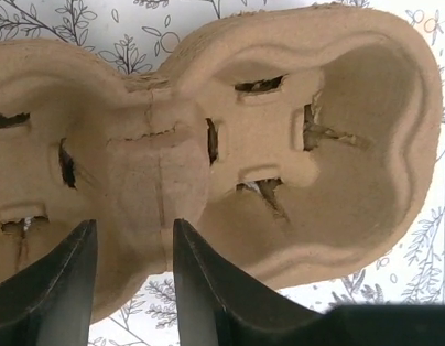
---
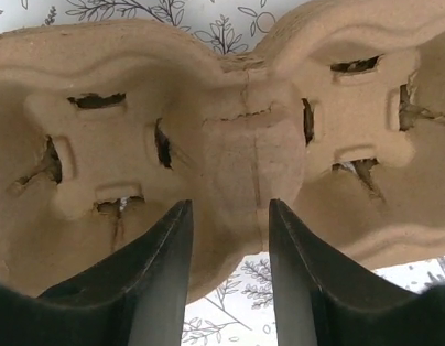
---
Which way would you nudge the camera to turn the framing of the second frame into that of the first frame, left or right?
right

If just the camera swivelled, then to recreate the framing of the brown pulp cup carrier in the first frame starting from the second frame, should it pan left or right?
right

